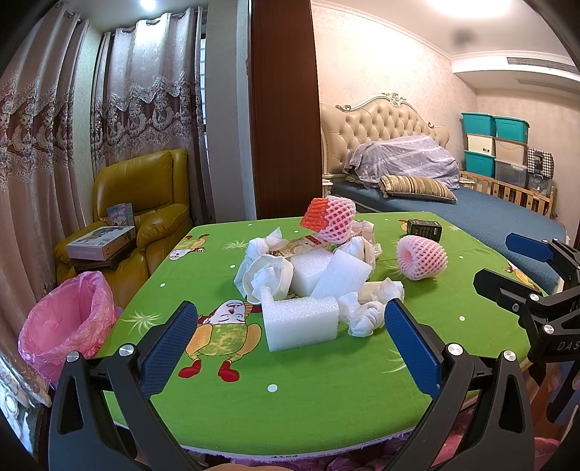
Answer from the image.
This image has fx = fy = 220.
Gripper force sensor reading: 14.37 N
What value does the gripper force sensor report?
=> 14.37 N
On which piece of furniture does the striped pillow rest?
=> On the bed
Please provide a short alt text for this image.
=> Robot grippers around a cluttered green table in a bedroom.
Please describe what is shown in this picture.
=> Black and blue gripper fingers extend over a table with a green cloth and a pile of mostly white items, in a room with a bed, an armchair and patterned curtains.
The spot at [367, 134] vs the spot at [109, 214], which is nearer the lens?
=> the spot at [109, 214]
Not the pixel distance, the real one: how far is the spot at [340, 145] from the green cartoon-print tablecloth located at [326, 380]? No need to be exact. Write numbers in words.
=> eighty-two inches
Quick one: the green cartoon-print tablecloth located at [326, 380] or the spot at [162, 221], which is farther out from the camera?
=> the spot at [162, 221]
